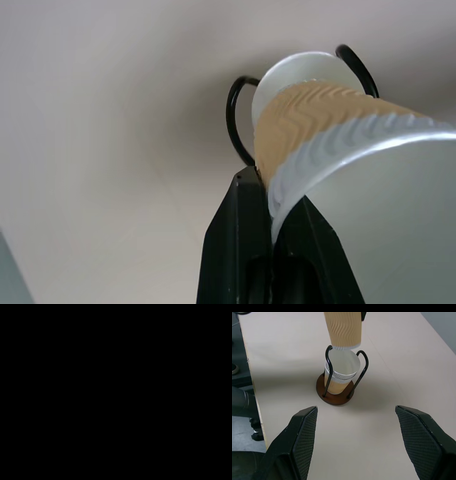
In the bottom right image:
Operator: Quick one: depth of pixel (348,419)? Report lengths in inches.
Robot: 13.7 inches
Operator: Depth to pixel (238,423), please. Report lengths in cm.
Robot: 95.1 centimeters
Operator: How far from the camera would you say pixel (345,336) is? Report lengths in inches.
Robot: 9.0 inches
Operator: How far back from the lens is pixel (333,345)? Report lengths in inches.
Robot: 9.7 inches
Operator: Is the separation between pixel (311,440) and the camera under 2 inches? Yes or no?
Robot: no
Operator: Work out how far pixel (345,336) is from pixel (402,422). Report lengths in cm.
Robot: 18.1 centimeters
